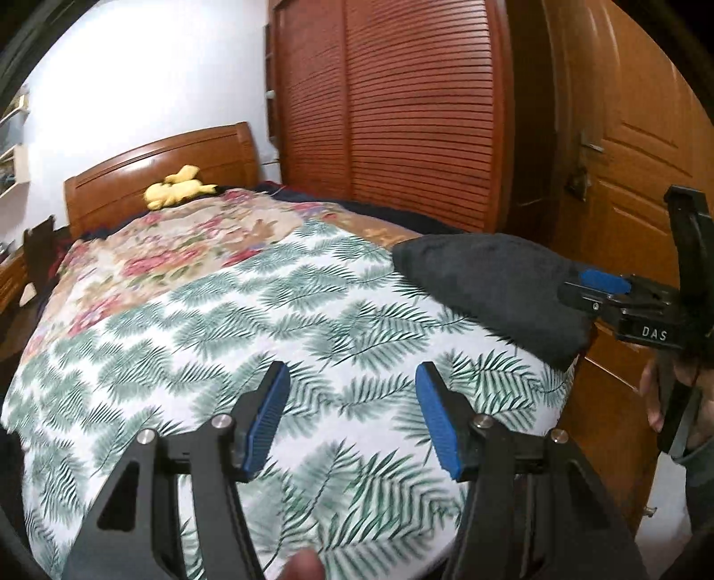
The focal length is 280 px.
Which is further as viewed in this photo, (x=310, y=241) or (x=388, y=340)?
(x=310, y=241)

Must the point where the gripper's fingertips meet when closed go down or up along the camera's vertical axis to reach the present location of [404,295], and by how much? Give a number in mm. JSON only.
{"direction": "up", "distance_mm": 38}

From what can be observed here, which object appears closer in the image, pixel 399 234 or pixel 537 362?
pixel 537 362

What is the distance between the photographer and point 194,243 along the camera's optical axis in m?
0.949

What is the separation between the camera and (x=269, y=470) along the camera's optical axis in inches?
9.75

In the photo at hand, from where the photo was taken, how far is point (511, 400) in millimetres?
297

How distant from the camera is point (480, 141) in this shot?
0.621 metres

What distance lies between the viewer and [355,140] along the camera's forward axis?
102.8 cm

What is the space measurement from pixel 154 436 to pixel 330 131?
1362 millimetres

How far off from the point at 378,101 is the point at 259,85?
143.1cm

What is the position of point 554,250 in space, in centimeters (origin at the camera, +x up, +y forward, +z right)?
(21.8, 101.6, 93.9)

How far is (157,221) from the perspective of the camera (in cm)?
121.4

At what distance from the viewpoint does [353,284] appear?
0.580 m

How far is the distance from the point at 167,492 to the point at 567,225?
1387 mm

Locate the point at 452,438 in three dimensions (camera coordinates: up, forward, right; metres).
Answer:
(-0.046, 0.076, 0.032)

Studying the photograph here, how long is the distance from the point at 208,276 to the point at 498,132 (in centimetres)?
89.2

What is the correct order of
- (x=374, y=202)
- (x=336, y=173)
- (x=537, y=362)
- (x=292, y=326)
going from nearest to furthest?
(x=537, y=362)
(x=292, y=326)
(x=374, y=202)
(x=336, y=173)

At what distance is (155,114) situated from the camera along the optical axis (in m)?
1.200

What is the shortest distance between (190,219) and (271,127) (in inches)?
41.87

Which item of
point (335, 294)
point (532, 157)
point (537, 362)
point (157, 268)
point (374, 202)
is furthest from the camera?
point (374, 202)

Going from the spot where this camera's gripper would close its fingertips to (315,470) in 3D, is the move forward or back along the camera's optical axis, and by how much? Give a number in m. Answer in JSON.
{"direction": "forward", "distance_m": 0.120}

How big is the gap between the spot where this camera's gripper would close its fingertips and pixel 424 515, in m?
0.208

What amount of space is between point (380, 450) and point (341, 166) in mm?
1198

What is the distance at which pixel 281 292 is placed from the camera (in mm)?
593

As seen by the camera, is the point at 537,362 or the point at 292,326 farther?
the point at 292,326

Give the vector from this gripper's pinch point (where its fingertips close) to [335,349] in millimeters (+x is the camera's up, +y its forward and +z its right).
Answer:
(-48, 300, -29)

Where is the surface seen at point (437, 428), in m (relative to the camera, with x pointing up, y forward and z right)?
(-0.049, 0.090, 0.031)
